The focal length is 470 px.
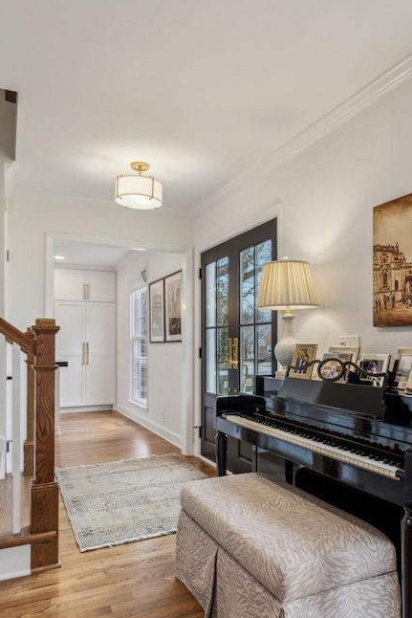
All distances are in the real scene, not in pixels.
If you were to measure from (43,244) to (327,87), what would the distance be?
2846 mm

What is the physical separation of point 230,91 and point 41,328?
1.58 meters

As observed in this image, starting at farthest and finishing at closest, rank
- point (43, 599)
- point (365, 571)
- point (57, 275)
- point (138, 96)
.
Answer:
point (57, 275)
point (138, 96)
point (43, 599)
point (365, 571)

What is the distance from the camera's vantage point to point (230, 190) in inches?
157

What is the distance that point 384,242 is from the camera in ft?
7.49

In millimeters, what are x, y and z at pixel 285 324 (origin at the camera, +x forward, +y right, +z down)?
(2978, 509, 105)

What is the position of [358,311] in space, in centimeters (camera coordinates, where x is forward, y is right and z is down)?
(247, 82, 2)

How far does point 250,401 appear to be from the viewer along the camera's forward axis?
104 inches

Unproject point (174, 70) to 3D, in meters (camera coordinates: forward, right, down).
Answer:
(2.38, -0.15, -1.15)

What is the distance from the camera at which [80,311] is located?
8031mm

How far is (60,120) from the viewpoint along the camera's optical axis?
293cm

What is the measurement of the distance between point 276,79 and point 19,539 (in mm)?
2602

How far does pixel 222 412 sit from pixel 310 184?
1.50 metres

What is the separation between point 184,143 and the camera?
10.6 ft

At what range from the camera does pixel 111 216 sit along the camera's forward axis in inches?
180

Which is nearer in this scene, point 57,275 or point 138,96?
point 138,96

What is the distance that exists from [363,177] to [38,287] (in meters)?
2.97

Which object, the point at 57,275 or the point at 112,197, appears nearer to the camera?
the point at 112,197

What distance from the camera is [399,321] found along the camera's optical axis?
217 centimetres

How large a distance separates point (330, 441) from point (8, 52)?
2.23m

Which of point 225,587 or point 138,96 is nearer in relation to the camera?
point 225,587

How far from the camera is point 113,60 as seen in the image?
2.32 meters

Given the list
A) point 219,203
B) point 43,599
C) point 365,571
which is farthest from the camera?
point 219,203
